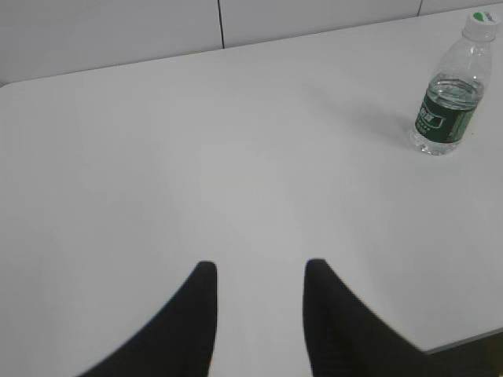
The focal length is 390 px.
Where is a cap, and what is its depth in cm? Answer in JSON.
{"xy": [480, 20], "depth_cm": 39.9}
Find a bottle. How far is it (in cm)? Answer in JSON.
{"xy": [451, 93], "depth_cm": 43.9}
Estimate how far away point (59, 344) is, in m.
0.361
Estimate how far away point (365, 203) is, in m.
0.454
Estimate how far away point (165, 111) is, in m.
0.593
